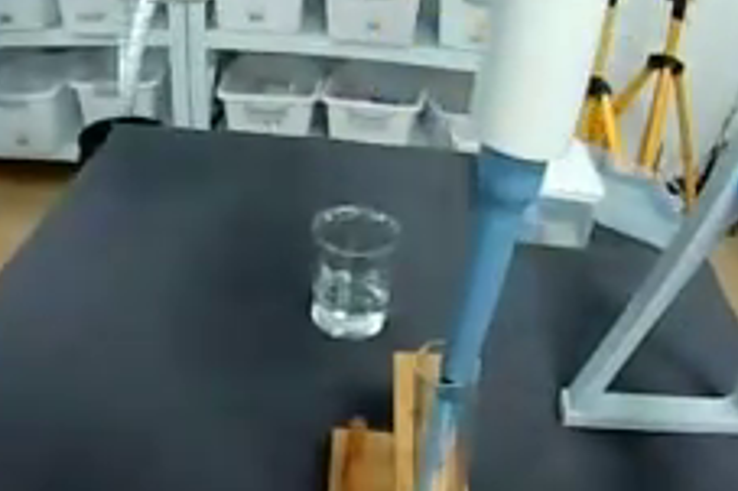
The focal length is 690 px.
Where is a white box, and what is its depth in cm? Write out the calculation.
Pixel: (268, 89)
Endpoints: (218, 89), (315, 98)
Size in pixels = √((315 − 218)² + (98 − 89)²) = 97 px
True size ≈ 30.3 cm
Distance from the camera = focal length × true size ÷ size in pixels = 690 × 30.3 ÷ 97 = 215.5 cm
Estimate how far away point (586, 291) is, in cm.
57.9
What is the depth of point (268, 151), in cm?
78.3
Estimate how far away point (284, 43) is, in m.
1.893
